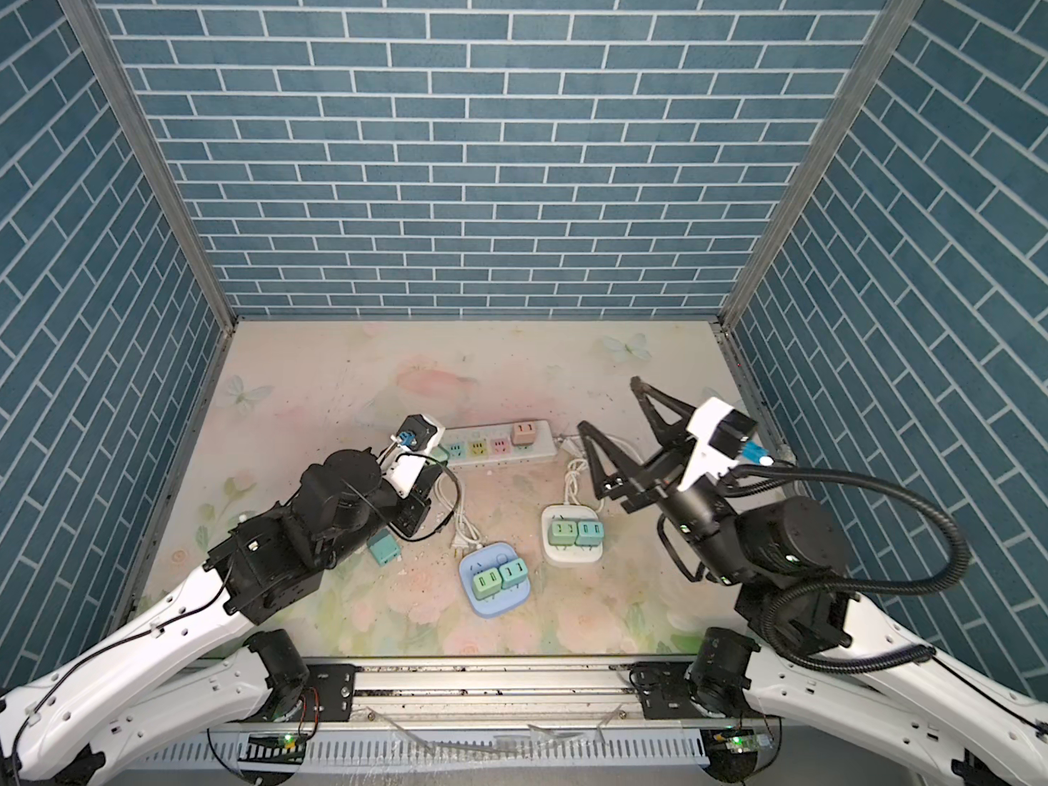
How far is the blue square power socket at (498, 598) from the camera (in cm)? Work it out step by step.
Edge pixels: (464, 601), (531, 594)
Real span ≈ 10.5 cm
Span in pixels = √((531 - 464)² + (601 - 594)²) = 67 px
Focal length ≈ 530 px
Depth = focal length · real span / span in pixels = 530 · 10.5 / 67 = 83.1 cm
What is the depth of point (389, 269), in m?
1.170
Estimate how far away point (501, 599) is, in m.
0.811
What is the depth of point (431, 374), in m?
1.122
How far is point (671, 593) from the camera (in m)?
0.846
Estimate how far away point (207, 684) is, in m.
0.580
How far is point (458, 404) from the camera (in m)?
1.082
